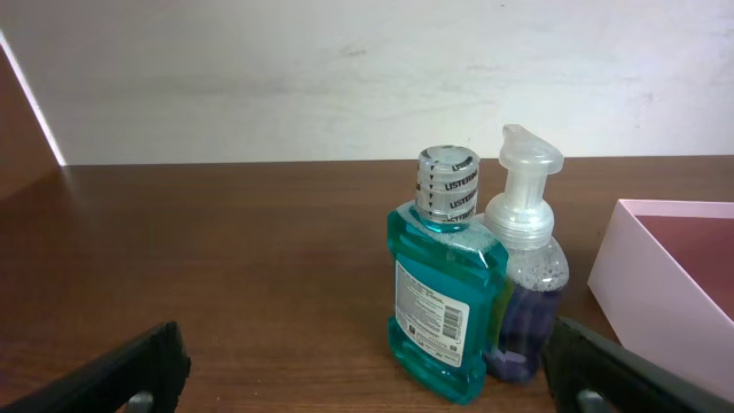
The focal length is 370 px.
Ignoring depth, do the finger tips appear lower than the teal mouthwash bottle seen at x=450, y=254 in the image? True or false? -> True
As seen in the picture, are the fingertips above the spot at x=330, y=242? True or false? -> False
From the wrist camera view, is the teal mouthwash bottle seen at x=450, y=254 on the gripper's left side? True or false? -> False
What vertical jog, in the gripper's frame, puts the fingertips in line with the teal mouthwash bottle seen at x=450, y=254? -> 0.037 m down
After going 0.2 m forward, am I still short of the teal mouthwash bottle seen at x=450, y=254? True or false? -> False
